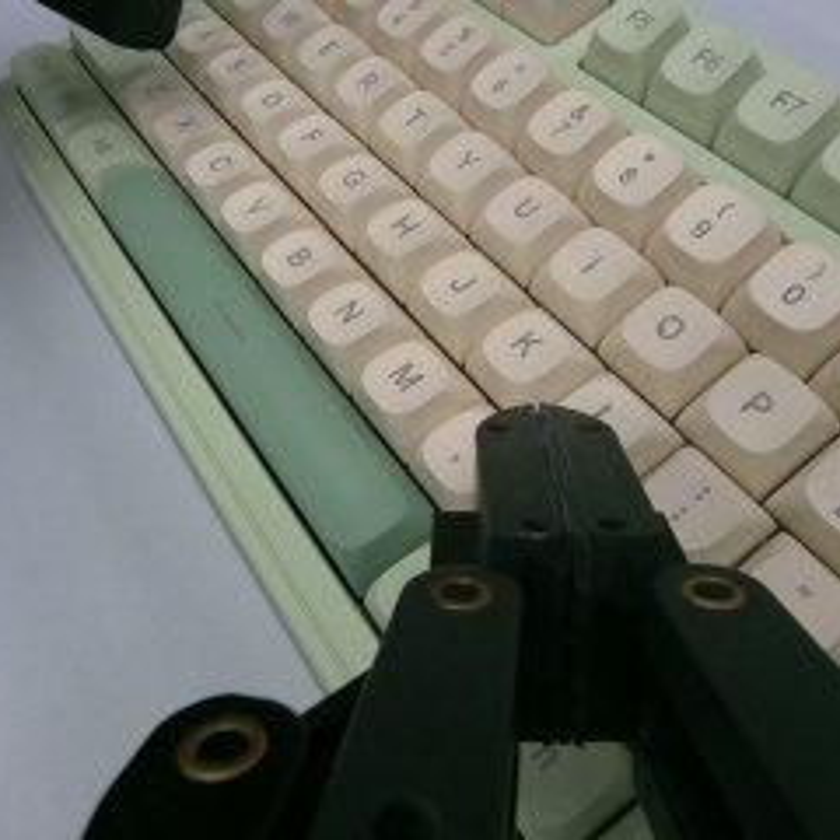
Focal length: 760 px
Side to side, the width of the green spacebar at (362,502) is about 1.6 centimeters.
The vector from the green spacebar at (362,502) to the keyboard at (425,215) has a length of 6.0 centimeters.
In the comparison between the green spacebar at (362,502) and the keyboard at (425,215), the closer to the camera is the green spacebar.
